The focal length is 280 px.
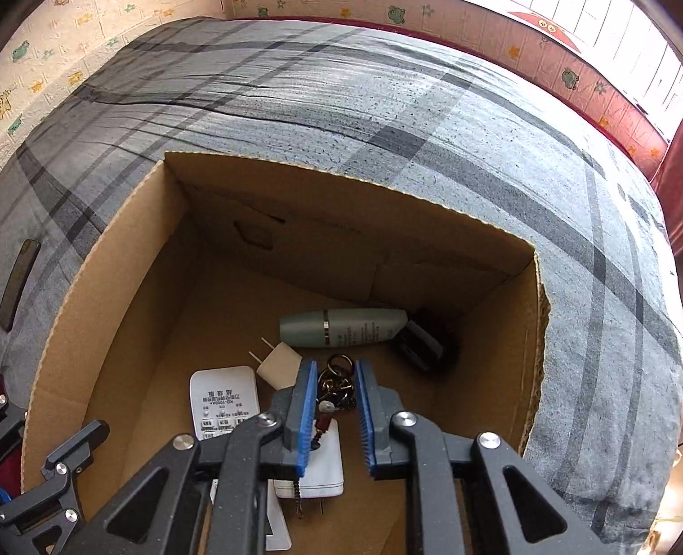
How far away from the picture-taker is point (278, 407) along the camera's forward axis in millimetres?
84

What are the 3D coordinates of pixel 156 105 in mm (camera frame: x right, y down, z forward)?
(-362, -353, 379)

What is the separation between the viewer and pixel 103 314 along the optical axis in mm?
110

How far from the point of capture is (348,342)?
17.9 centimetres

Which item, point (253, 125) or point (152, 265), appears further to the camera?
point (253, 125)

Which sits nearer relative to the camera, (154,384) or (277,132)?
(154,384)

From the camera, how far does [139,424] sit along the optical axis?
0.151m

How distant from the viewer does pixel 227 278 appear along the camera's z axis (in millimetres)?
211

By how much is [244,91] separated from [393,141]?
0.291 meters

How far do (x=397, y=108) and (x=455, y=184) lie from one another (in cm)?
16.4

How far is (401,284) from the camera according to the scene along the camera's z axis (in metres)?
0.169

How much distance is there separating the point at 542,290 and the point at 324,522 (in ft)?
0.627

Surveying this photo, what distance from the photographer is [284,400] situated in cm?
8.8

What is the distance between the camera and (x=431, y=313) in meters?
0.179

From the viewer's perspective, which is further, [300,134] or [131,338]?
[300,134]

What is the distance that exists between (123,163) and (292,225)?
35.7 centimetres

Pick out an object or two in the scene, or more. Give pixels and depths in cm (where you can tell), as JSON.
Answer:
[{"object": "white charger", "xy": [326, 473], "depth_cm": 13.0}, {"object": "white remote", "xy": [222, 401], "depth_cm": 14.9}, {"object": "cardboard box", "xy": [117, 262], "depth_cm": 11.6}, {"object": "keychain", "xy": [337, 386]}, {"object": "beige plug", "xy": [276, 359], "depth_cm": 16.3}, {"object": "green bottle", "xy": [341, 327], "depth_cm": 17.8}]

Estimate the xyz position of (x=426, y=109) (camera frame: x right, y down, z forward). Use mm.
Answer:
(126, -252, 346)
